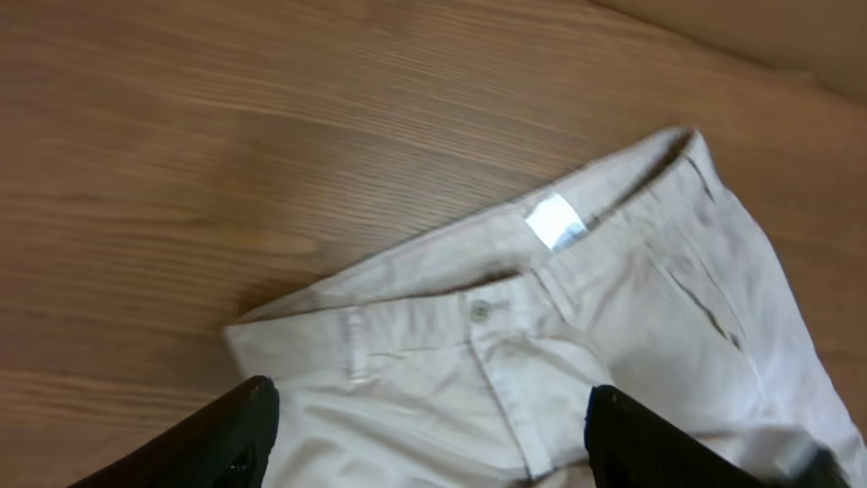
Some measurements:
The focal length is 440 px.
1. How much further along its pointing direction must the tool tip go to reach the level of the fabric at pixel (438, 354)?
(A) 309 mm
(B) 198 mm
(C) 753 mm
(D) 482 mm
(B)
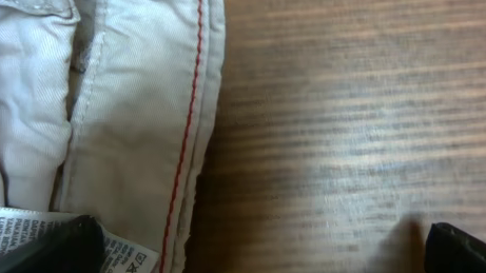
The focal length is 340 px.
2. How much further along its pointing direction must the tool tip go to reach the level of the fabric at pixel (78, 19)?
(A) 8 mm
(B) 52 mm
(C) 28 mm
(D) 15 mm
(C)
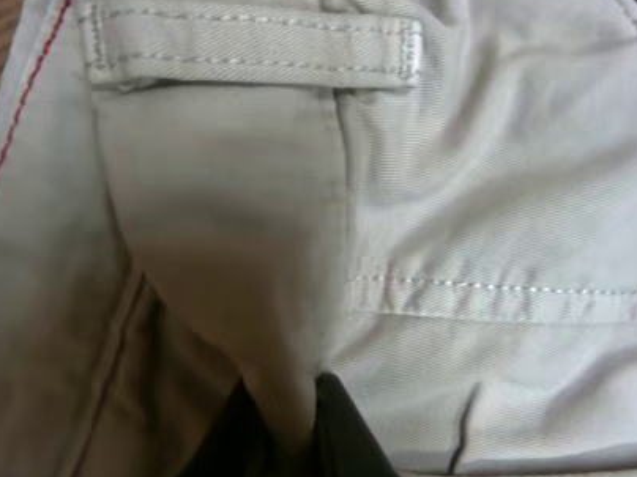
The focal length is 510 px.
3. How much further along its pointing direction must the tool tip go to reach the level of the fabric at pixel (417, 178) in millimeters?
20 mm
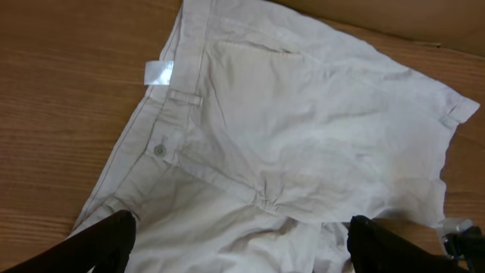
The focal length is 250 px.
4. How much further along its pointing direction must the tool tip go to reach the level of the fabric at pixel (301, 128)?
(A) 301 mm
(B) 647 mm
(A)
